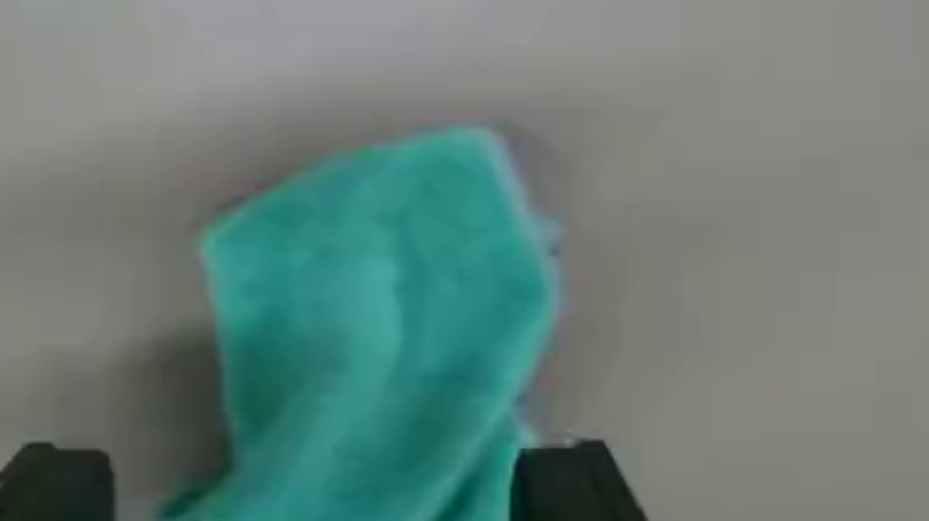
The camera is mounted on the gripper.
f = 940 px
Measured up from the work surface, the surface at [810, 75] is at 0 cm.
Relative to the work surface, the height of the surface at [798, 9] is 0 cm.
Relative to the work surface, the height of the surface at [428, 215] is 2 cm.
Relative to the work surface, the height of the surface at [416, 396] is 3 cm.
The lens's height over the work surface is 27 cm.
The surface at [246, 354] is 3 cm above the work surface.
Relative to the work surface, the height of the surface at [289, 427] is 4 cm.
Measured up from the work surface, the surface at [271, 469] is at 4 cm.
